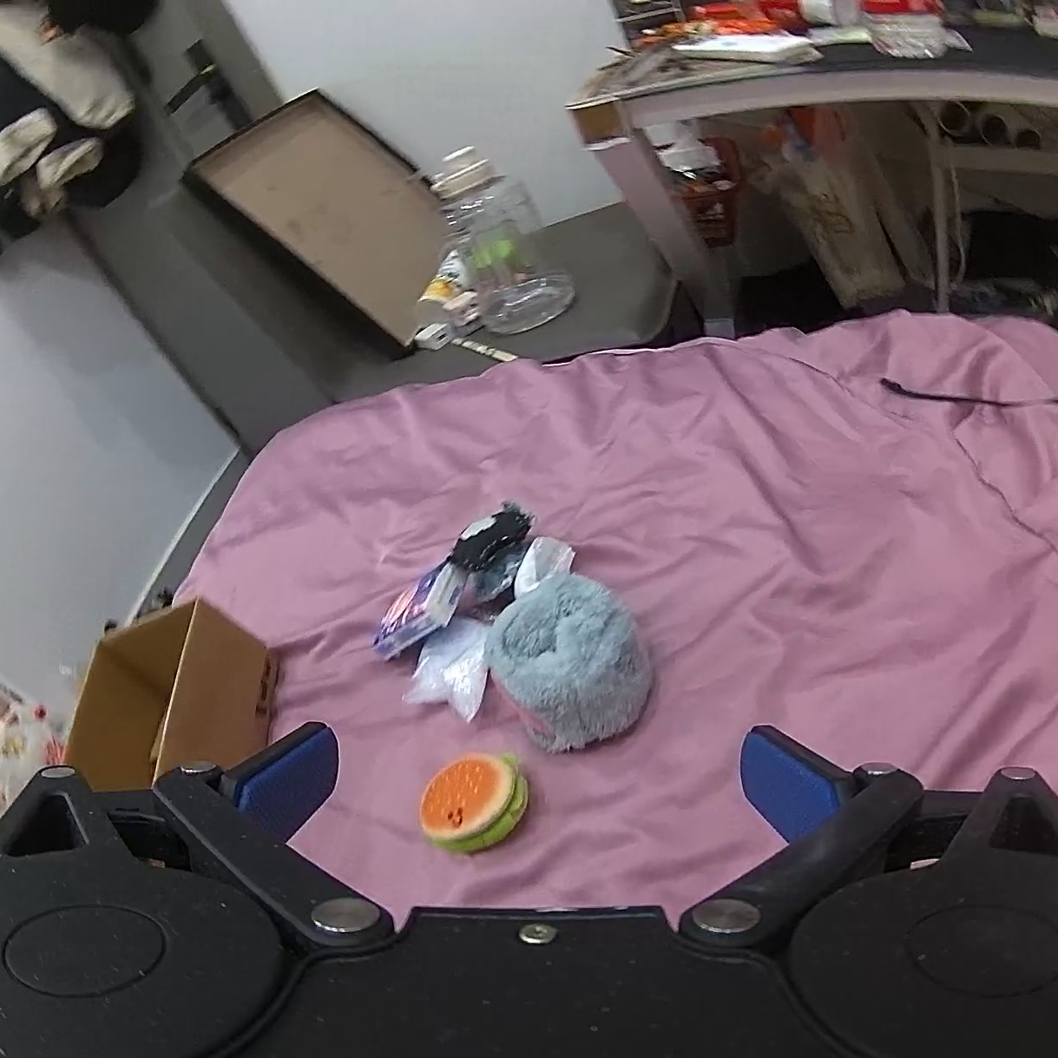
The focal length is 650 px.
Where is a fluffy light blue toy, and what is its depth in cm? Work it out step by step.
Pixel: (564, 652)
Edge pixels: (528, 593), (618, 733)
Apparent size = √((618 − 528)² + (733 − 593)²) = 166 px
True size ≈ 8.8 cm
Depth = focal length × true size ÷ apparent size = 650 × 8.8 ÷ 166 = 34.5 cm
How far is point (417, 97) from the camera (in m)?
0.817
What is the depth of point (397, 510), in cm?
54.8
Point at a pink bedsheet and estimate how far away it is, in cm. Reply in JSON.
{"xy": [950, 593], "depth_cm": 31.1}
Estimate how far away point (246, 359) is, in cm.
143.5
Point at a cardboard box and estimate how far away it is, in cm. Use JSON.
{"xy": [179, 687], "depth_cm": 38.5}
